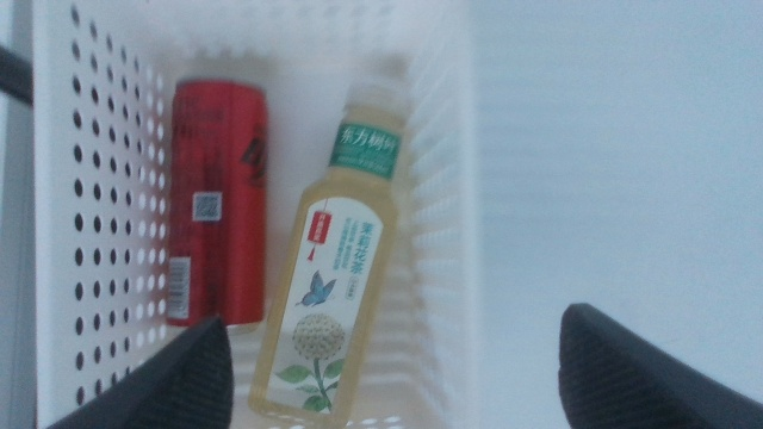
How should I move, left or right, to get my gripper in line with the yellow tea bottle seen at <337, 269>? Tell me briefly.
Left, no doubt.

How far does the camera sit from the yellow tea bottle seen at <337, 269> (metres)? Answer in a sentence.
That's 0.286 meters.

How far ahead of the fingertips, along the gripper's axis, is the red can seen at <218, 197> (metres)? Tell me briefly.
Approx. 0.187 meters.

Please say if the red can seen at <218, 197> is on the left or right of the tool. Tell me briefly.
My answer: left.

